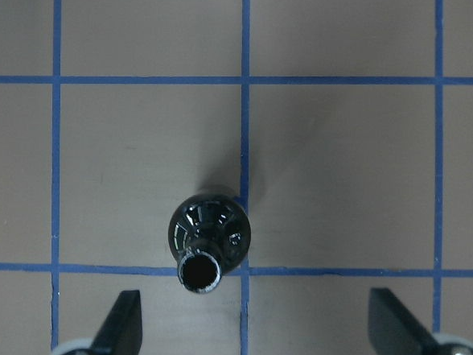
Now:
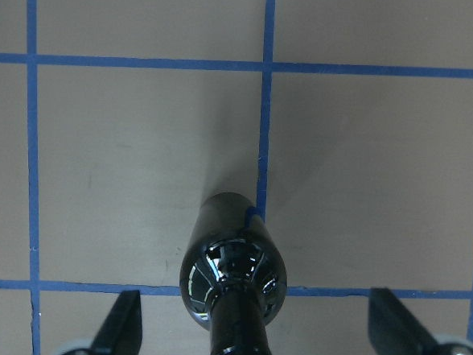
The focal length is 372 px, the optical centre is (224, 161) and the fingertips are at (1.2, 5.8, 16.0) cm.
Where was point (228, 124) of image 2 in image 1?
[215, 127]
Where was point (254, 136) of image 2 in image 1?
[236, 137]
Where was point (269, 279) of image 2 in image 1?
[235, 232]
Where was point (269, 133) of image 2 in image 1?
[248, 134]
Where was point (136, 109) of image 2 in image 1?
[139, 118]
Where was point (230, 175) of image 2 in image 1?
[217, 170]
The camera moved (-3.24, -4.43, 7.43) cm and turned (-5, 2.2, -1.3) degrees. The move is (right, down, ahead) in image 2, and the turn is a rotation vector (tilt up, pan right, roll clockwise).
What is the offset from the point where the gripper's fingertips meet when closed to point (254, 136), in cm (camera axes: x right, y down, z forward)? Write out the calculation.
Same point in image 1: (236, 137)
Lens distortion: small
With the camera's turn undone = (236, 137) rotated by (5, -2.2, 1.3) degrees = (223, 104)
Shift in y = 104 - 136 = -32 px
Pixels from centre = 104 - 161 = -57 px
Depth = (focal length × move down - pixels from centre × move ahead) / shift = (372 × (-4.43) - (-57) × 7.43) / (-32) = (-1647.96 - (-423.51)) / (-32) = -1224.45 / (-32) = 38.3 cm
Right of the camera = (x - centre x) × depth / focal length = (254 - 224) × 38.3 / 372 = 3.1 cm
Down from the camera = (y - centre y) × depth / focal length = (136 - 161) × 38.3 / 372 = -2.6 cm
From the fingertips = (right, down, depth) - fingertips = (3.1, -2.6, 38.3) - (1.2, 5.8, 16.0) = (1.9, -8.4, 22.3) cm
Is that point where the fingertips would close? no
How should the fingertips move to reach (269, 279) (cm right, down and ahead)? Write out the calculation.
Same point in image 1: (235, 232)
Lens distortion: small
With the camera's turn undone = (235, 232) rotated by (5, -2.2, 1.3) degrees = (219, 199)
Shift in y = 199 - 279 = -80 px
Pixels from centre = 199 - 161 = 38 px
Depth = (focal length × move down - pixels from centre × move ahead) / shift = (372 × (-4.43) - 38 × 7.43) / (-80) = (-1647.96 - 282.34) / (-80) = -1930.3 / (-80) = 24.1 cm
Right of the camera = (x - centre x) × depth / focal length = (269 - 224) × 24.1 / 372 = 2.9 cm
Down from the camera = (y - centre y) × depth / focal length = (279 - 161) × 24.1 / 372 = 7.6 cm
From the fingertips = (right, down, depth) - fingertips = (2.9, 7.6, 24.1) - (1.2, 5.8, 16.0) = (1.7, 1.8, 8.1) cm
Is that point where the fingertips would close? no
